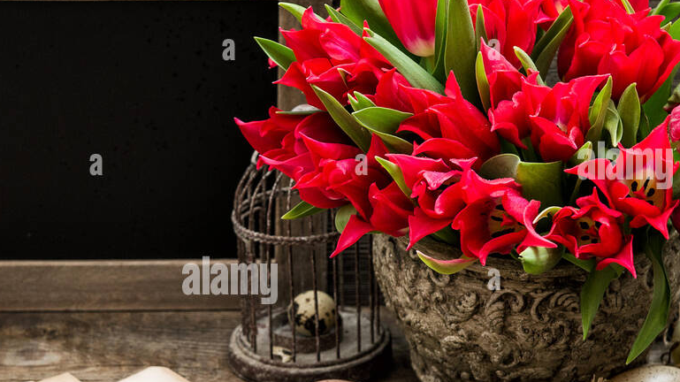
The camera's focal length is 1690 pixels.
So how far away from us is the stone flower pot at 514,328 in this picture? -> 88.2 cm.
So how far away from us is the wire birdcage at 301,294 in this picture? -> 102.6 cm.
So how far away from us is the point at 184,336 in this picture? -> 105.3 cm.
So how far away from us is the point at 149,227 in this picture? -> 107.4 cm.
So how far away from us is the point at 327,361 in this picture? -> 98.3 cm.
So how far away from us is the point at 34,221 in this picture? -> 107.5 cm.
